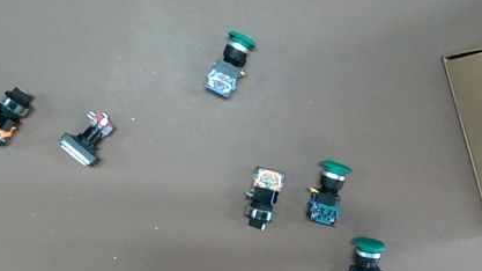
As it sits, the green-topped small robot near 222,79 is 1 in tall.
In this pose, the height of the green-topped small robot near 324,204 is 1 in.
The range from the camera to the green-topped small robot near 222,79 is 22 in.
